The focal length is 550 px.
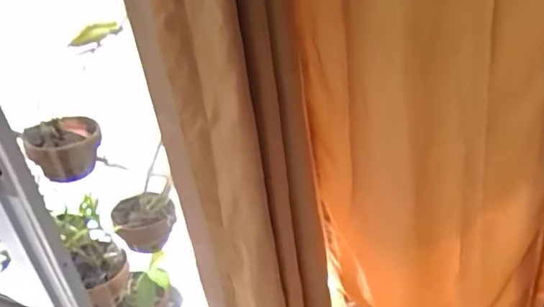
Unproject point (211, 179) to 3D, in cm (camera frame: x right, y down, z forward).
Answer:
(-11.2, 4.9, 103.7)

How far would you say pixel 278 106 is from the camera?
1304mm

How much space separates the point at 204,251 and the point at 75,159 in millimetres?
382

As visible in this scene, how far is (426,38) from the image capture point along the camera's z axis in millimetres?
903

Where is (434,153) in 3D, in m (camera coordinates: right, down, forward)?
(0.337, 0.001, 1.152)

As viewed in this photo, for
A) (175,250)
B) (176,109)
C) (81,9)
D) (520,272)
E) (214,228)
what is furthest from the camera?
(175,250)

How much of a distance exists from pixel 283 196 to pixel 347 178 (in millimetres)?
184

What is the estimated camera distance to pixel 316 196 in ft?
4.635

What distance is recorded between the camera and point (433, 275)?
51.67 inches

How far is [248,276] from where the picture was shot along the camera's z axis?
115.7 cm

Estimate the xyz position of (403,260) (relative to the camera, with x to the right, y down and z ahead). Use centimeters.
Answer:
(31.9, 25.9, 134.4)

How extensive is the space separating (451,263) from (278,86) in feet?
1.862

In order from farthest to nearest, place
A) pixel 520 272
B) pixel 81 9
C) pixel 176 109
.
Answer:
pixel 81 9
pixel 520 272
pixel 176 109

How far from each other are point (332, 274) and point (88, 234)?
0.654 meters

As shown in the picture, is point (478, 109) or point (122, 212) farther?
point (122, 212)

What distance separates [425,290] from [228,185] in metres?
0.606

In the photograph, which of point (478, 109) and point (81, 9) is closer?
point (478, 109)

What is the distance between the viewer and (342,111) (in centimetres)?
123.3

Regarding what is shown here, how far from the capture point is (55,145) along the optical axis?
1.285 metres

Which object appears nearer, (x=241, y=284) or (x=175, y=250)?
(x=241, y=284)

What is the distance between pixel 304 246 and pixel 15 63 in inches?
35.53

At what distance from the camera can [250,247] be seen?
3.751 ft

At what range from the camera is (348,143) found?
1285 mm
